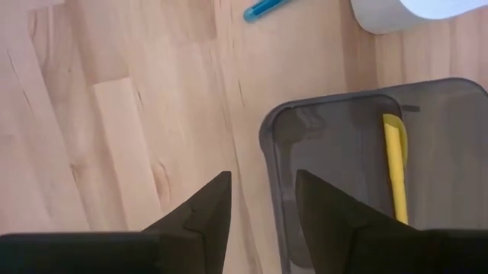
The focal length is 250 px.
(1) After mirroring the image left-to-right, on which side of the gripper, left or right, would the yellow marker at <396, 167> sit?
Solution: left
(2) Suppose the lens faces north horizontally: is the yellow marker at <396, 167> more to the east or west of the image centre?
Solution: east
